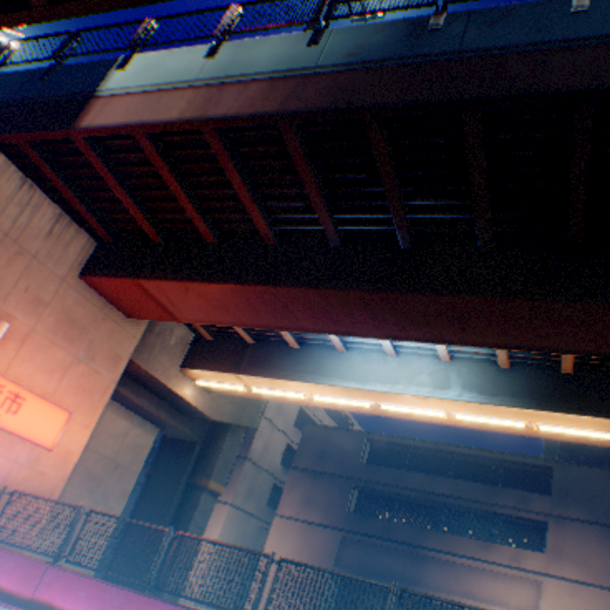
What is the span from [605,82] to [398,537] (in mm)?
26533

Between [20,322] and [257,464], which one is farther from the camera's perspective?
[257,464]

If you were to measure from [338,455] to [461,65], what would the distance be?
27.2m

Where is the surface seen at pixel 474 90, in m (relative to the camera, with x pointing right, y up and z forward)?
(2.81, 3.48, 8.60)

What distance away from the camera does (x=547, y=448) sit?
2003 inches

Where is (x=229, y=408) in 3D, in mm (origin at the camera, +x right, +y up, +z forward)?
(-2993, -4370, 22440)

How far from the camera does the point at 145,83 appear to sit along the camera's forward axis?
12.7 m

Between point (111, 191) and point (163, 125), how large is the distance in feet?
12.3

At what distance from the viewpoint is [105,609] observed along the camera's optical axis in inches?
415

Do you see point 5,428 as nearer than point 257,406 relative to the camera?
Yes

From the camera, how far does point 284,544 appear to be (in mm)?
30875

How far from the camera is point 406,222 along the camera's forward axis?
36.7ft

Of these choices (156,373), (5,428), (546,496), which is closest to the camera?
(5,428)

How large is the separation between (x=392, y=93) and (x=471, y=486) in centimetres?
2493

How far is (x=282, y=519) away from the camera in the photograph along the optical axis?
31762 mm

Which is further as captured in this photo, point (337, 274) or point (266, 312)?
point (266, 312)

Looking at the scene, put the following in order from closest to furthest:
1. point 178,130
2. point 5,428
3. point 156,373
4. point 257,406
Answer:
point 178,130
point 5,428
point 156,373
point 257,406

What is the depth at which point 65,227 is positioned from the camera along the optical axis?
15236 millimetres

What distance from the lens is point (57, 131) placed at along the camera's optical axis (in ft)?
42.4

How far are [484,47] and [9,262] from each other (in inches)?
461

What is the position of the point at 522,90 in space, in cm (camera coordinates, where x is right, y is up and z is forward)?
(346, 336, 818)

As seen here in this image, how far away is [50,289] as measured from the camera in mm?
14904

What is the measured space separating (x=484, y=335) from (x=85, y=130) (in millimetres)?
9812
